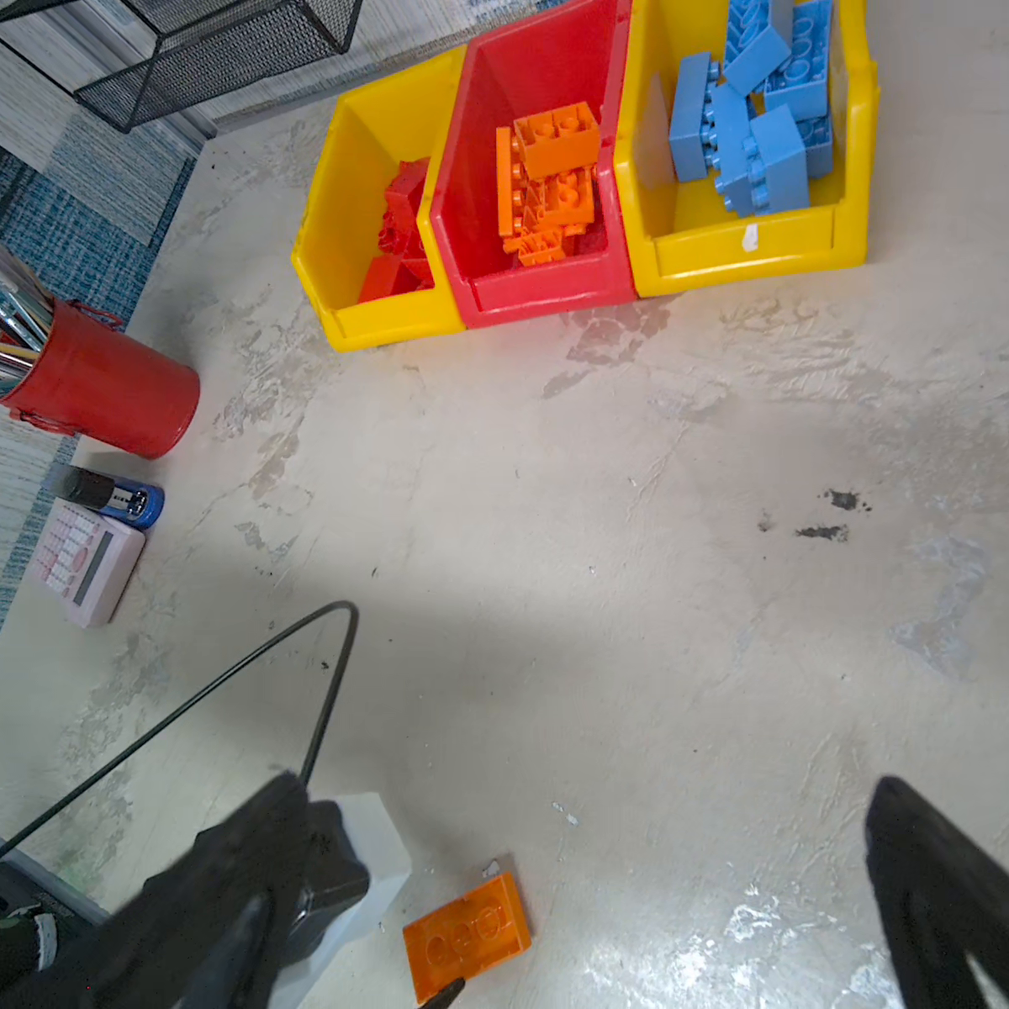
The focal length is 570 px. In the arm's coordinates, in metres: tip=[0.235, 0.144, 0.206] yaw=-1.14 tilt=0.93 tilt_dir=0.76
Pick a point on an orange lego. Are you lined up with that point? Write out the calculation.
Orange lego: pixel (471, 937)
Where the gripper would land if lowered straight down: (760, 781)
Offset right in the image ≈ -0.146 m
Offset up in the image ≈ -0.069 m
Image right, in the arm's axes = (cos(yaw), sin(yaw)) = (cos(-1.14), sin(-1.14)) = (0.418, -0.909)
Image up, in the arm's axes = (-sin(yaw), cos(yaw)) = (0.909, 0.418)
Move = offset right * image right + offset up * image up = -0.146 * (0.418, -0.909) + (-0.069) * (0.909, 0.418) = (-0.124, 0.104) m
Target = tip + move = (0.235, 0.144) + (-0.124, 0.104) = (0.111, 0.248) m
Length of the move = sqrt((-0.124)^2 + 0.104^2) = 0.162 m
Lined up (within 0.02 m)? 0.162 >= 0.02, so no
